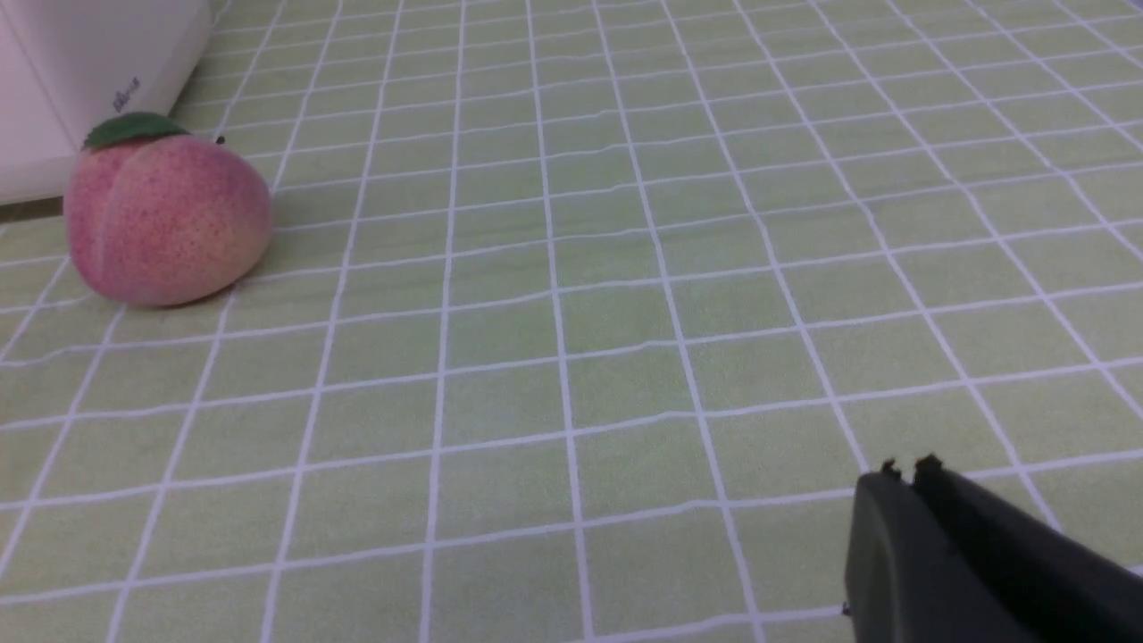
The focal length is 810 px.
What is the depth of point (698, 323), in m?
0.321
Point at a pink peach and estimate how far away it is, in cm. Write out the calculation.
Pixel: (168, 215)
Endpoints: (163, 137), (173, 304)
Size in pixels = sqrt((173 - 163)^2 + (304 - 137)^2) = 167 px
True size: about 6.9 cm
Depth = focal length * true size / size in pixels = 810 * 6.9 / 167 = 33.5 cm
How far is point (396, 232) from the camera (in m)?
0.389
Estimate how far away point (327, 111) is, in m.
0.493
